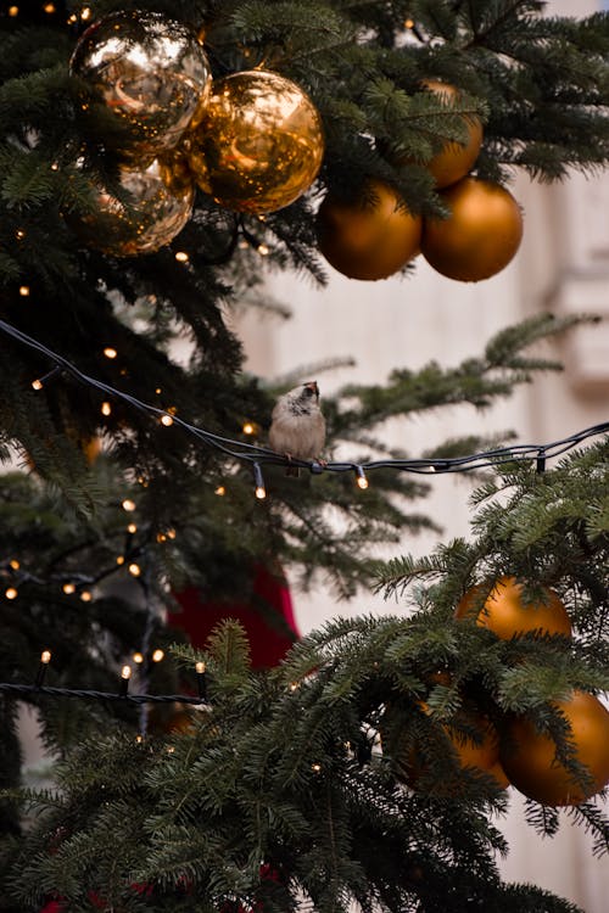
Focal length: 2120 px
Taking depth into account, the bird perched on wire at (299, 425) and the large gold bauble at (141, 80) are 0.55 m apart.
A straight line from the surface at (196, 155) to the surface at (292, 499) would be 0.68 m long.
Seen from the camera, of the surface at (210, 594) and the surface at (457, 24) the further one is the surface at (210, 594).
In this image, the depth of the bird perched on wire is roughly 2.80 m.
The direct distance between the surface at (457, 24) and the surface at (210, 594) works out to 1.19 m.
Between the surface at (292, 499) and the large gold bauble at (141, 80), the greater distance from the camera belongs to the surface at (292, 499).
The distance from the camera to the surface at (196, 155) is 2.62 m.
